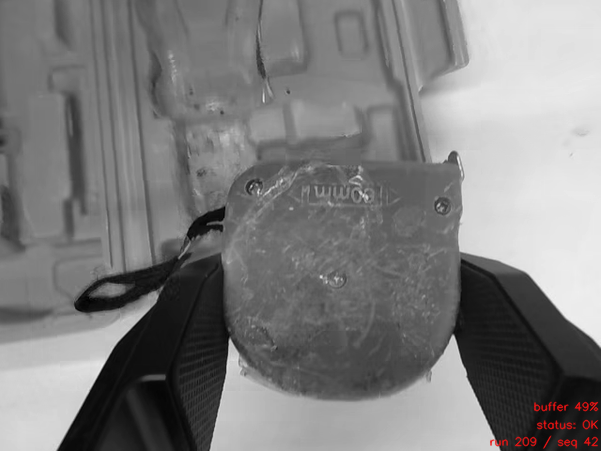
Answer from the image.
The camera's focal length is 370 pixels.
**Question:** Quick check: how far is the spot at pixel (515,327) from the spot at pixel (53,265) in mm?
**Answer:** 177 mm

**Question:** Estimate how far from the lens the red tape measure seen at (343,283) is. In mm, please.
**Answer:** 85 mm

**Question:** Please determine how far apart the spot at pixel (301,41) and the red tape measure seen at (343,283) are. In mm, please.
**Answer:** 134 mm

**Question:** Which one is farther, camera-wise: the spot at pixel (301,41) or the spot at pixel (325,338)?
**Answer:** The spot at pixel (301,41)

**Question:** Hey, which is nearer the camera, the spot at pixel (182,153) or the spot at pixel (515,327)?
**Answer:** The spot at pixel (515,327)

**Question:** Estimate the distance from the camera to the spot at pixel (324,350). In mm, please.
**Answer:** 84 mm

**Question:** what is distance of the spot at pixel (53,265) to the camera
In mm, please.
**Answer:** 163 mm

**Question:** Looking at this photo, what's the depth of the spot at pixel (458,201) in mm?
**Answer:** 87 mm

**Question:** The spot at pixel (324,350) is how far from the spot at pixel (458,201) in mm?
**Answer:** 47 mm

